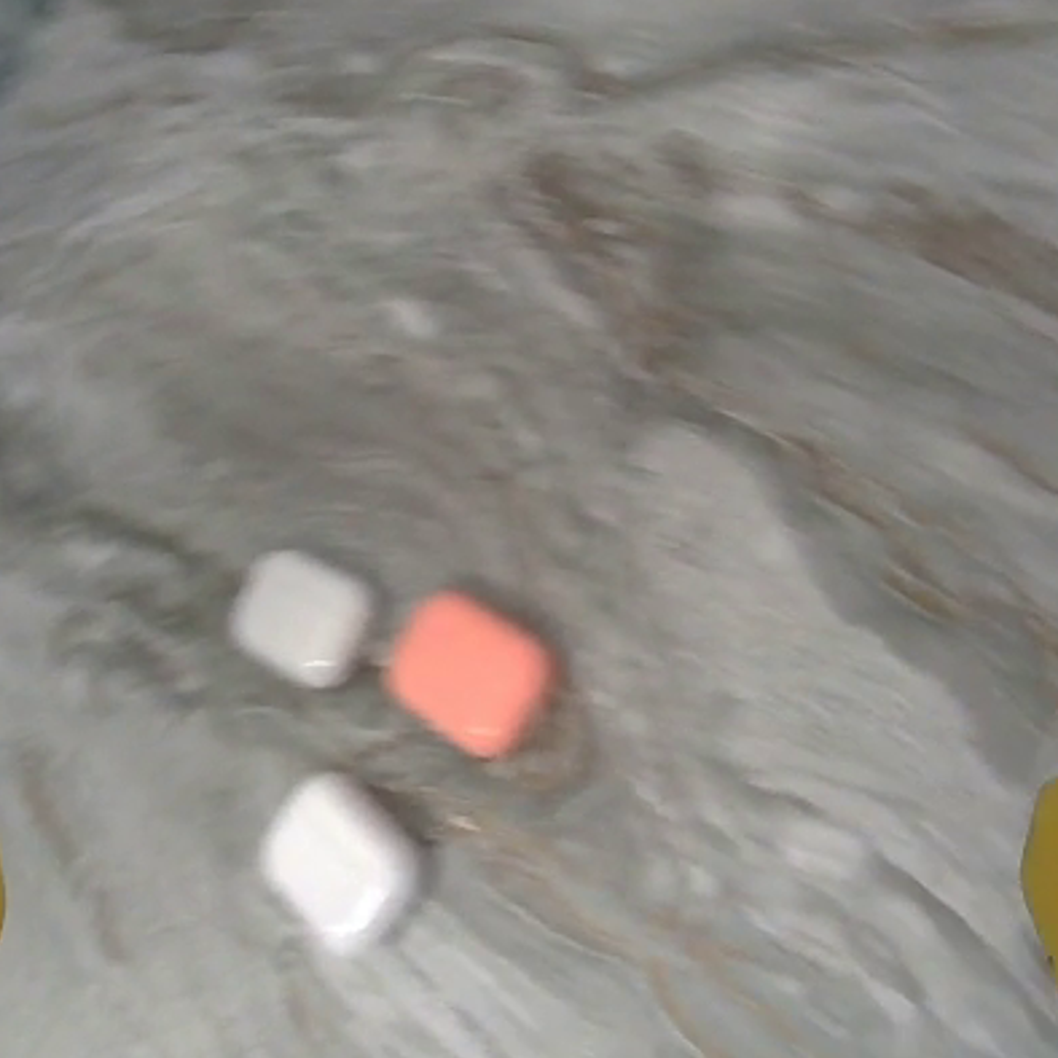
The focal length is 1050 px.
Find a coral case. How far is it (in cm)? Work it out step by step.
Position in the image: (471, 675)
Edge pixels: (402, 628), (538, 719)
Span in pixels = √((538 − 402)² + (719 − 628)²) = 164 px
Physical span ≈ 5.9 cm
Depth = focal length × physical span / span in pixels = 1050 × 5.9 / 164 = 37.8 cm
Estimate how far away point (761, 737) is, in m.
0.322
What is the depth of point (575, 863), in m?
0.333
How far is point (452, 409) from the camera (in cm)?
43.3
